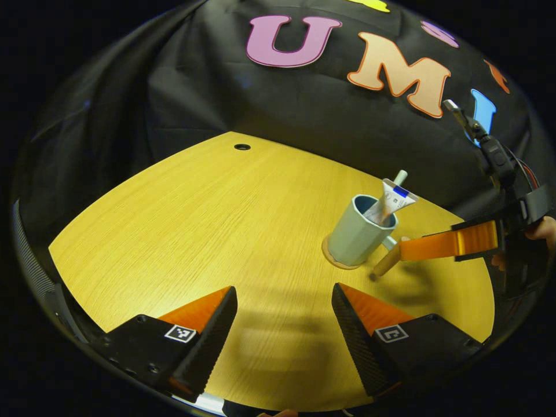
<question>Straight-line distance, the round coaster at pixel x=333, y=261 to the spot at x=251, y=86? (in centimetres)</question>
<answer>Around 67.6cm.</answer>
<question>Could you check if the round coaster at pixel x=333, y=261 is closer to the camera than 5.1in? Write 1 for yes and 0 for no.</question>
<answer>0</answer>
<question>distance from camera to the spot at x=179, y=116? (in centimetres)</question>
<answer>Estimated at 58.2cm.</answer>
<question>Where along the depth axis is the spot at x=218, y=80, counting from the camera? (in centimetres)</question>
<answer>Its depth is about 52.1cm.</answer>
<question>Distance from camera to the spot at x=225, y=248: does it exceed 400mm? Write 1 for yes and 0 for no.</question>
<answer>0</answer>
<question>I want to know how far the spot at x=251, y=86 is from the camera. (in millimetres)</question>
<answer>I'd estimate 528mm.</answer>
